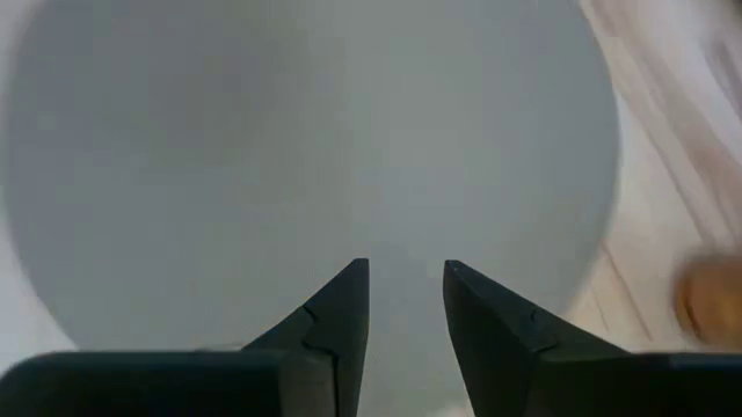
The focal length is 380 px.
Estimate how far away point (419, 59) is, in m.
0.26
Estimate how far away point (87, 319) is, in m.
0.22
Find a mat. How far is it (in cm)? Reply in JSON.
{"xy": [290, 151], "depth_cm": 24.6}
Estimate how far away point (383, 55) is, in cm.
26.2
